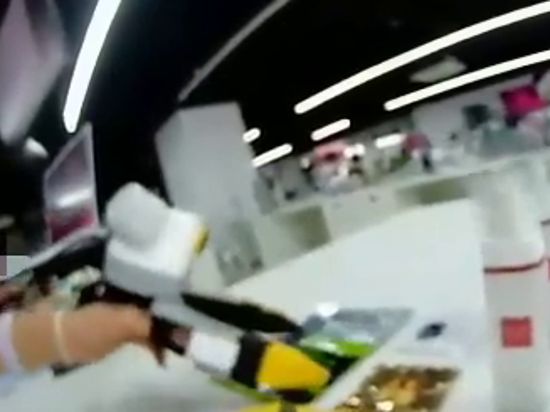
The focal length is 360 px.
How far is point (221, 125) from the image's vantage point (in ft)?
15.08

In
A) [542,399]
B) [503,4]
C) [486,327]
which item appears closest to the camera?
[542,399]

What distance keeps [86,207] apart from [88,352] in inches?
22.44

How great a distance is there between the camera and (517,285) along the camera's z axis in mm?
119

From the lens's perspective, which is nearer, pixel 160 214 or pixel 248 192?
pixel 160 214

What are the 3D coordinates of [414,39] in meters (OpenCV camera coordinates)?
(1.806, -2.284, 4.164)

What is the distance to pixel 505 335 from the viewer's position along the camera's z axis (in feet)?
0.41

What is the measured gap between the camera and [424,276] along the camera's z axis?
1.313 feet

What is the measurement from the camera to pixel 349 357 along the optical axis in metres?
0.26

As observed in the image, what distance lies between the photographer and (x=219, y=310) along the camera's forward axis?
0.30m

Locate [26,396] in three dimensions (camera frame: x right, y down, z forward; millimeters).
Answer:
(-342, 239, 343)

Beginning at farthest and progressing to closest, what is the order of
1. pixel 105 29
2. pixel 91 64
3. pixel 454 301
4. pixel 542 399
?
pixel 91 64 > pixel 105 29 > pixel 454 301 > pixel 542 399

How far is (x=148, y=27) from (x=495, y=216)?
12.185 feet

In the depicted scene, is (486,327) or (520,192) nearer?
(520,192)

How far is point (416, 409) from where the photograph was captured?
0.17 metres

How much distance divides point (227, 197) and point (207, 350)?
421.5cm

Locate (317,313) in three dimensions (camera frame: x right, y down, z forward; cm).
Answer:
(4.7, 12.2, 39.1)

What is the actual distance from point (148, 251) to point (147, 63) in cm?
409.1

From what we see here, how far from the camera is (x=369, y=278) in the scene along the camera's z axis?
1.526 feet

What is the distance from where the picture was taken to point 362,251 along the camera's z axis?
0.65 m

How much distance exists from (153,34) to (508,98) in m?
4.41

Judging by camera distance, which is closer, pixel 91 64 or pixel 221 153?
pixel 91 64

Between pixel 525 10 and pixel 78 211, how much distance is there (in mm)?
4893
